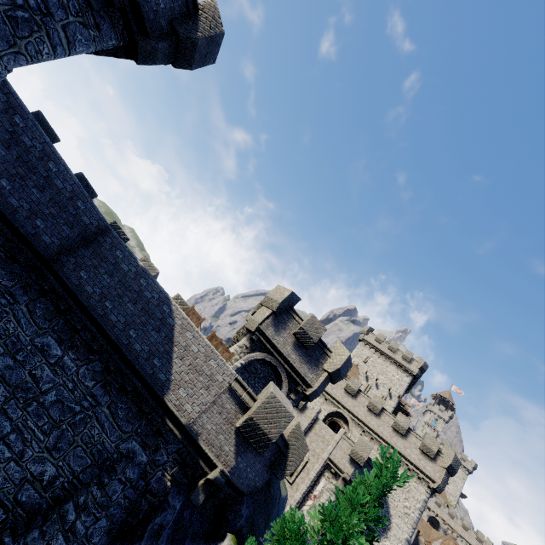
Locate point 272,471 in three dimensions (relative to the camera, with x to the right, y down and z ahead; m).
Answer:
(-0.02, 8.70, 11.92)

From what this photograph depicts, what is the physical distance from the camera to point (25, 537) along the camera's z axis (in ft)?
26.1

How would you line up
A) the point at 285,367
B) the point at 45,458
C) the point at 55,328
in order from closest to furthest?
the point at 45,458 < the point at 55,328 < the point at 285,367

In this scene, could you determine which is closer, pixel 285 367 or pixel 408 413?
pixel 285 367

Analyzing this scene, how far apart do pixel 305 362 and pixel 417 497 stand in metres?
21.8

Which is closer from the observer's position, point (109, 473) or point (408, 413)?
point (109, 473)

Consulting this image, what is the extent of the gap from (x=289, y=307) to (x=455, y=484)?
295ft

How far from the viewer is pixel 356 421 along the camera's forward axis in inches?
1193

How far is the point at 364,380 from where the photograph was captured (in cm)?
4531

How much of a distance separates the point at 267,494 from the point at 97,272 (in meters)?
12.1

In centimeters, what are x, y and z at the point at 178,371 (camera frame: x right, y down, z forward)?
(-365, 385, 1056)

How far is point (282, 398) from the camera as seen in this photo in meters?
11.2

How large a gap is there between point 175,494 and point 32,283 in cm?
948

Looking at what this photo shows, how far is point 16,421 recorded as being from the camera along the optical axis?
9070 mm

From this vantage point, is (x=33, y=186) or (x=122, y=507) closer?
(x=122, y=507)

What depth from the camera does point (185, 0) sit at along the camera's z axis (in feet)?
29.4

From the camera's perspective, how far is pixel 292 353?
54.0 feet

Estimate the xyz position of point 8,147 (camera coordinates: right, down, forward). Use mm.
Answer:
(-8763, -4135, 9031)

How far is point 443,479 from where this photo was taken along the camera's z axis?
2612 cm

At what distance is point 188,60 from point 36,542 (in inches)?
630

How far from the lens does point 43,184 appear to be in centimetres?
988

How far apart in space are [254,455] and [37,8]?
1561cm

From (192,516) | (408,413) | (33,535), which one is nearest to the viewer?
(33,535)
